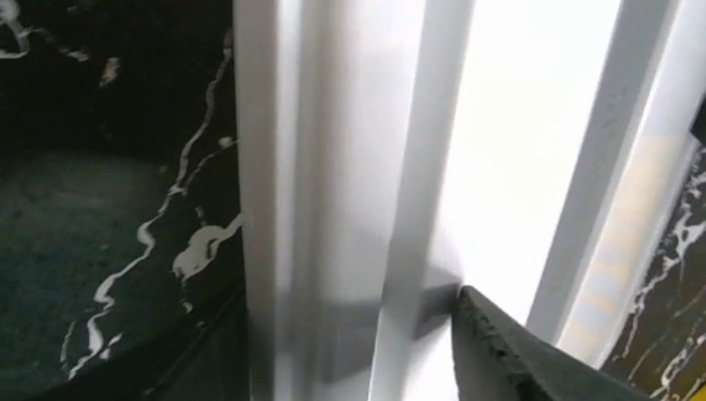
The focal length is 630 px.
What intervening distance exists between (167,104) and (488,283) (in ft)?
0.31

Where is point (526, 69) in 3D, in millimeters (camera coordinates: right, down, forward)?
(37, -27, 133)

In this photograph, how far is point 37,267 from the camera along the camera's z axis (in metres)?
0.17

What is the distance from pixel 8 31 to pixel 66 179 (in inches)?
1.57

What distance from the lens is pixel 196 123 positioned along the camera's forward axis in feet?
0.57

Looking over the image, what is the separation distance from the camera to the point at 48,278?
0.584 feet

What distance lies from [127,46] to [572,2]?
10.4 centimetres

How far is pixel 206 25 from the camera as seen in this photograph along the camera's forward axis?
16.0 centimetres

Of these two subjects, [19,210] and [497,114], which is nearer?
[497,114]

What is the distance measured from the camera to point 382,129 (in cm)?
10.6

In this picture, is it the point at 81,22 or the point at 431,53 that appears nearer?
the point at 431,53

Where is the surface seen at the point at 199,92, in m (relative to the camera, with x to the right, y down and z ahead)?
(-0.041, -0.028, 0.169)

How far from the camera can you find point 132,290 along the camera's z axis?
7.57 inches

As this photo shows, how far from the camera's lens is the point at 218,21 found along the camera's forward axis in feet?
0.53

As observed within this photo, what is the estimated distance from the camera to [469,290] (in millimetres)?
130

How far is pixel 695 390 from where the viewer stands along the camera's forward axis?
458mm

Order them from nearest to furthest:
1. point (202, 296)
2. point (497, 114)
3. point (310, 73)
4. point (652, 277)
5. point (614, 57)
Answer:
point (310, 73), point (497, 114), point (614, 57), point (202, 296), point (652, 277)

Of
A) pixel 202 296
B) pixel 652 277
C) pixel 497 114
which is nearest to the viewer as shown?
pixel 497 114

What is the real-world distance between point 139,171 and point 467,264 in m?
0.09

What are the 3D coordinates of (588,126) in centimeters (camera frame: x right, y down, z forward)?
(6.3, -2.0, 16.9)

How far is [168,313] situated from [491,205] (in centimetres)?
11.4
